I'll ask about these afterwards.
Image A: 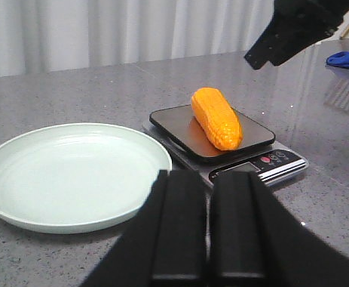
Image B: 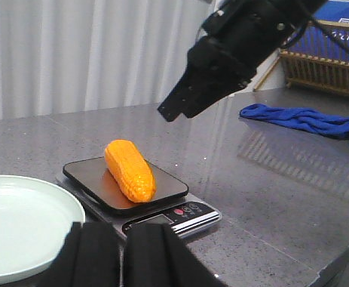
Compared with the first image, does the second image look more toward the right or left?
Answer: right
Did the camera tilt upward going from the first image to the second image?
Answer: yes
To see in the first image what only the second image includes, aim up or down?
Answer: up
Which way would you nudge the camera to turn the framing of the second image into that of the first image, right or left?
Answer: left
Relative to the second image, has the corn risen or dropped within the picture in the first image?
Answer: risen
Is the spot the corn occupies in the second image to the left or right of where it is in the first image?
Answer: left
